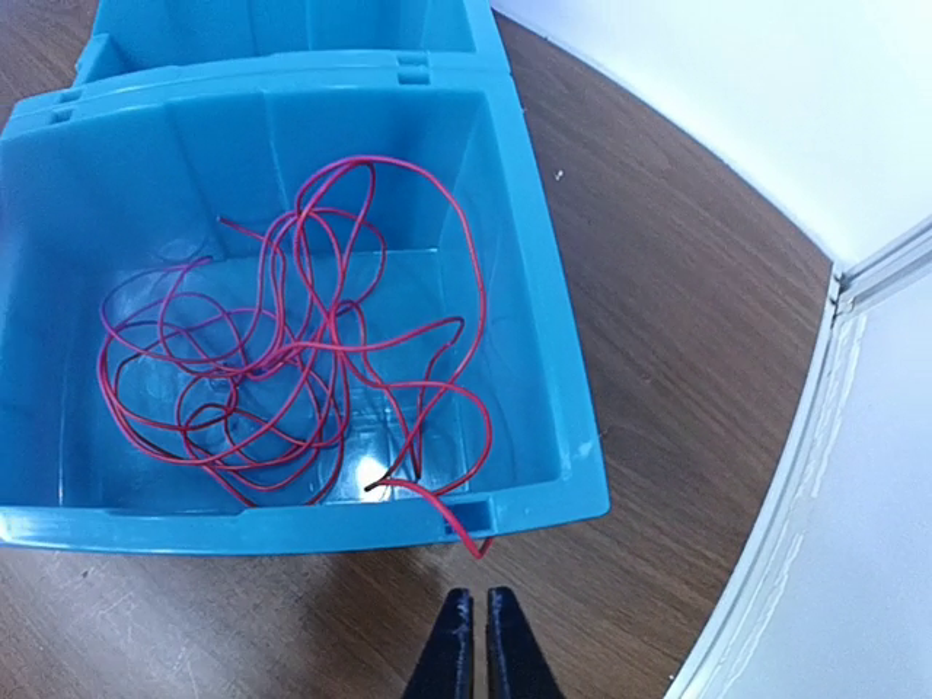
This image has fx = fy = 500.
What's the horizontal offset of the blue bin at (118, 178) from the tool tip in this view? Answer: 0.15 m to the left.
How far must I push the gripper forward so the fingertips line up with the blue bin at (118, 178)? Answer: 0.11 m.
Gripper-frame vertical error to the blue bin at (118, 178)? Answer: 0.09 m up.
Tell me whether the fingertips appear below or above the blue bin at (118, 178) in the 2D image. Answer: Below.
